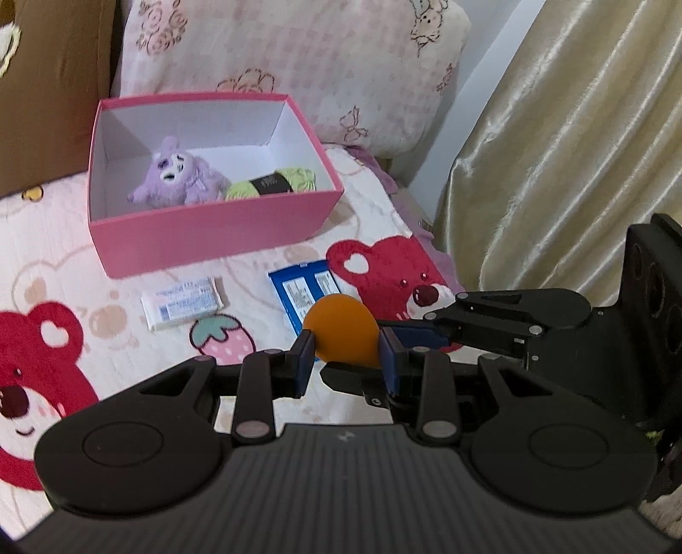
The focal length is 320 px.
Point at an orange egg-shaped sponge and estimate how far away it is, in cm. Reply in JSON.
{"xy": [344, 327], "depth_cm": 16.5}
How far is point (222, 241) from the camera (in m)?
0.34
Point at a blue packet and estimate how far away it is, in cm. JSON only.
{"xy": [301, 285], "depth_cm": 39.1}
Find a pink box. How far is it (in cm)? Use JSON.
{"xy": [245, 135], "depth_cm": 46.6}
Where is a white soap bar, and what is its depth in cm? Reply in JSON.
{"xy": [190, 301], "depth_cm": 31.3}
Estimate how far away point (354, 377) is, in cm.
15.4
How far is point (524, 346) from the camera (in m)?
0.14
